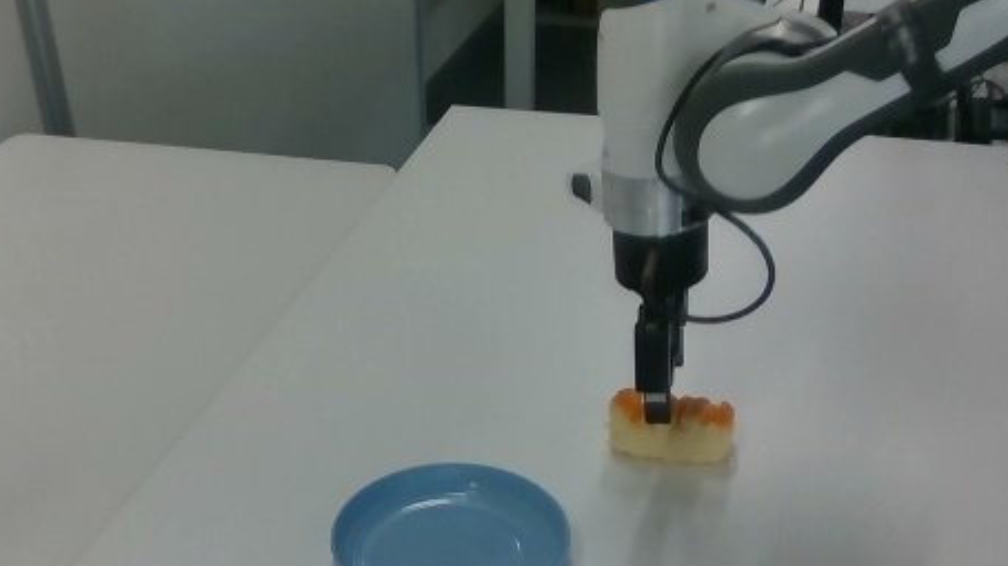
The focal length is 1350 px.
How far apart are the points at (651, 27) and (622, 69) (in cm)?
3.7
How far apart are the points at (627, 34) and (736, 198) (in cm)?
15.2
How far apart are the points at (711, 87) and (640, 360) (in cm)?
24.3
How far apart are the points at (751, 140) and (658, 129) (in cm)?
12.3
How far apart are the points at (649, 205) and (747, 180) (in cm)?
13.6
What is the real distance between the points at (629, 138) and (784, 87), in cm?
15.7
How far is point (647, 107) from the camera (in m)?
0.988
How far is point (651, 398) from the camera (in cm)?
111.7
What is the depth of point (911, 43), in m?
0.837
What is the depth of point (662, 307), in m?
1.086
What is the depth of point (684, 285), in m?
1.077
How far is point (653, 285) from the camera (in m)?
1.077
